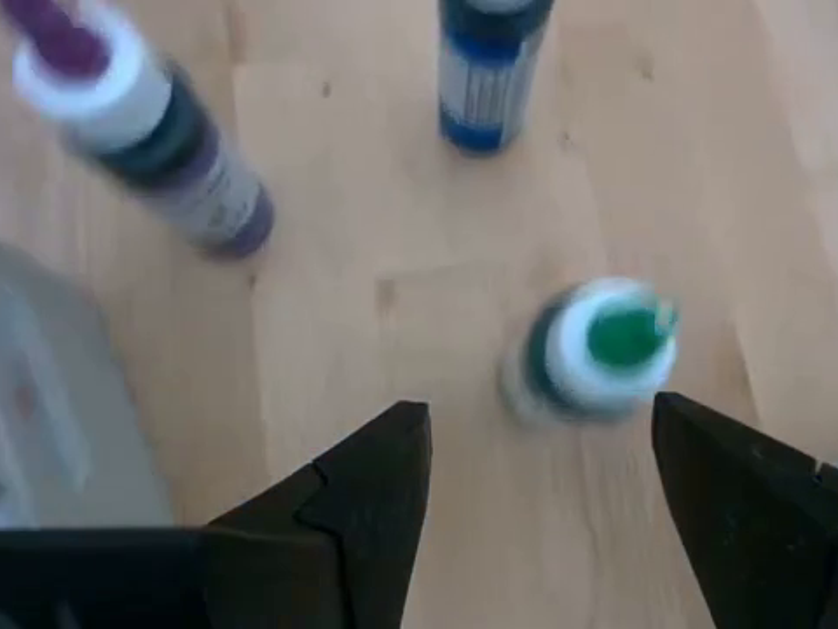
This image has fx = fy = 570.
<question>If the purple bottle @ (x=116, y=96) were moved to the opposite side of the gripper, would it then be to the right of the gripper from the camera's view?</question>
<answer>Yes.</answer>
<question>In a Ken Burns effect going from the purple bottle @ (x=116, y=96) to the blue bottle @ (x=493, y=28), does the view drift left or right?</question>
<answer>Right.</answer>
